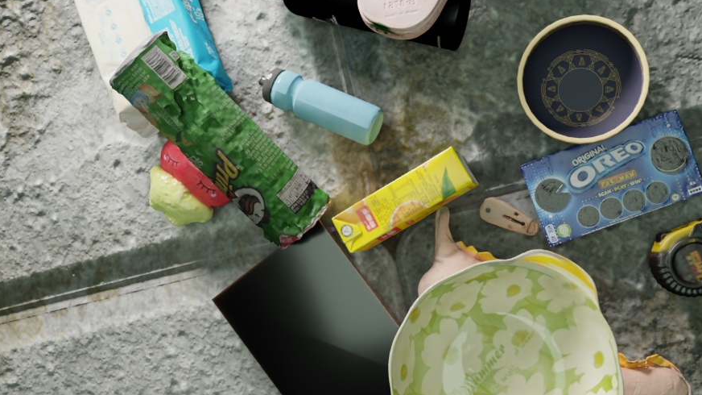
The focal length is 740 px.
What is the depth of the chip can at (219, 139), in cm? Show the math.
Opposite edges: (132, 51), (313, 226)
Actual span across the view ≈ 23.6 cm
Span in the image = √((313 − 132)² + (226 − 51)²) = 252 px
Distance from the camera = focal length × actual span / span in the image = 740 × 23.6 / 252 = 69.3 cm
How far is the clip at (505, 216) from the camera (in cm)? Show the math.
Opposite edges: (480, 206), (539, 227)
Actual span across the view ≈ 5.9 cm
Span in the image = √((539 − 480)² + (227 − 206)²) = 63 px
Distance from the camera = focal length × actual span / span in the image = 740 × 5.9 / 63 = 69.3 cm
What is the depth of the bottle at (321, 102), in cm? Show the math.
Opposite edges: (259, 80), (380, 129)
Actual span across the view ≈ 12.9 cm
Span in the image = √((380 − 259)² + (129 − 80)²) = 131 px
Distance from the camera = focal length × actual span / span in the image = 740 × 12.9 / 131 = 72.9 cm
